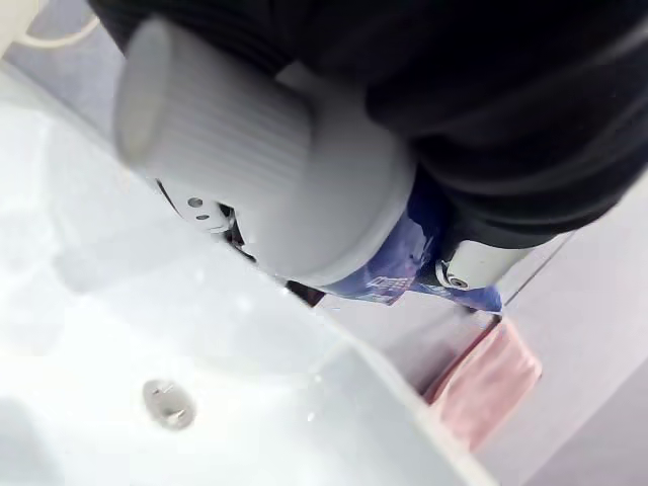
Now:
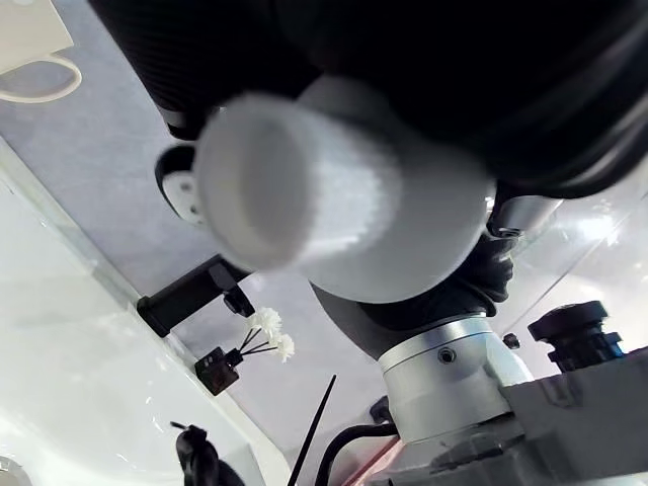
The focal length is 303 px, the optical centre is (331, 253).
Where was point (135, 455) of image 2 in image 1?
[288, 348]
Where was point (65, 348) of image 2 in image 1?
[212, 275]
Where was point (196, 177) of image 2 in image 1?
moved
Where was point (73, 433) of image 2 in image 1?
[240, 338]
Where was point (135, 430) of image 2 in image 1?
[283, 331]
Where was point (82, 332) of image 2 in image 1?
[220, 260]
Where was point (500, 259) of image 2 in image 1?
moved
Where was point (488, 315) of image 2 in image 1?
on the gripper
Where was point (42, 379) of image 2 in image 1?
[204, 301]
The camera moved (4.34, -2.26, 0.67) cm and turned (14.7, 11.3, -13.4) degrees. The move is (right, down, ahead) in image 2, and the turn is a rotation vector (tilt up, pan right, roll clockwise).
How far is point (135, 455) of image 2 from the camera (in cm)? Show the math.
Same point in image 1: (288, 348)
Lens distortion: small
Corrected for the turn = (288, 348) rotated by (-14.7, -11.3, 13.4) degrees = (179, 428)
Parallax in x = 179 − 135 = 44 px
Pixels from centre = 179 − 331 = -152 px
Depth = (focal length × move right − pixels from centre × move ahead) / parallax = (303 × 4.34 − (-152) × 0.67) / 44 = (1315.02 − (-101.84)) / 44 = 1416.86 / 44 = 32.2 cm
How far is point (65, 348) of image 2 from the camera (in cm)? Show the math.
Same point in image 1: (212, 275)
Lens distortion: small
Corrected for the turn = (212, 275) rotated by (-14.7, -11.3, 13.4) degrees = (117, 322)
Parallax in x = 117 − 65 = 52 px
Pixels from centre = 117 − 331 = -214 px
Depth = (focal length × move right − pixels from centre × move ahead) / parallax = (303 × 4.34 − (-214) × 0.67) / 52 = (1315.02 − (-143.38)) / 52 = 1458.4 / 52 = 28.0 cm
